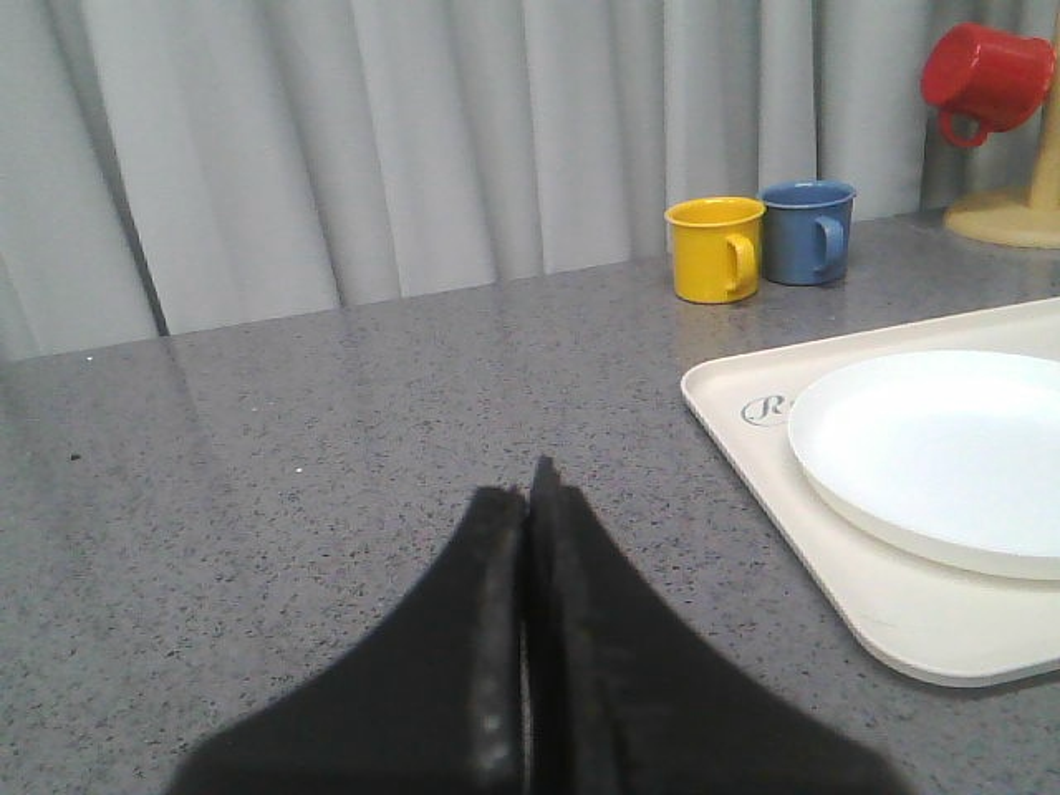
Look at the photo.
Pushing the round white plate at x=933, y=446 to the blue mug moves it, in depth from the camera, farther
The blue mug is the target; the vertical direction the round white plate at x=933, y=446 needs to travel in the image is up.
Compared with the blue mug, the tray at x=951, y=628 is, in distance from the camera, closer.
Centring the tray at x=951, y=628 horizontally in the photo means moving it to the left.
